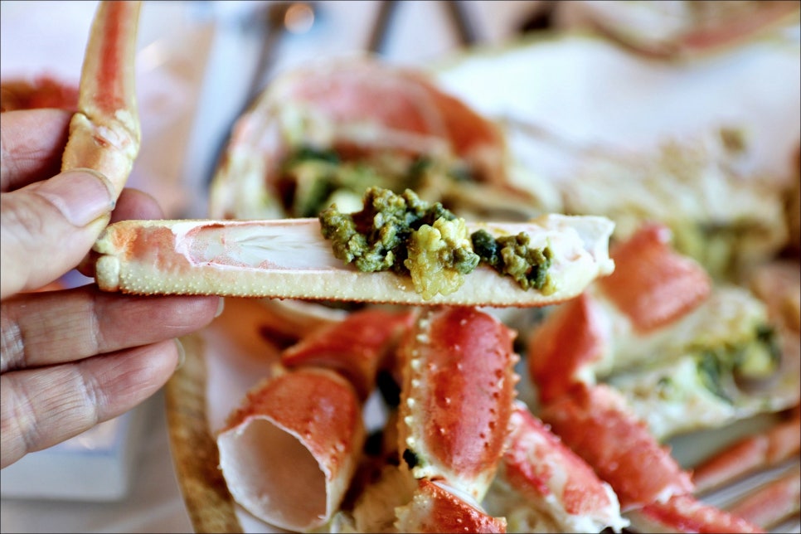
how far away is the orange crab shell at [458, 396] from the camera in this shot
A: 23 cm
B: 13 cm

A: 23 cm

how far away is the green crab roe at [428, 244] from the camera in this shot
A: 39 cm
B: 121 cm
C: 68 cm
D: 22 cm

D: 22 cm

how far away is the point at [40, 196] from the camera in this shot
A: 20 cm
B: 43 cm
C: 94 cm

A: 20 cm

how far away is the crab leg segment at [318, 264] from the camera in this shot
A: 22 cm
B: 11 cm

A: 22 cm

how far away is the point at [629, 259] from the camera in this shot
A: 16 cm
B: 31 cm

B: 31 cm

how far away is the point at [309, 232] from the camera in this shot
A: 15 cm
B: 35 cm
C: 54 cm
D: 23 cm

D: 23 cm

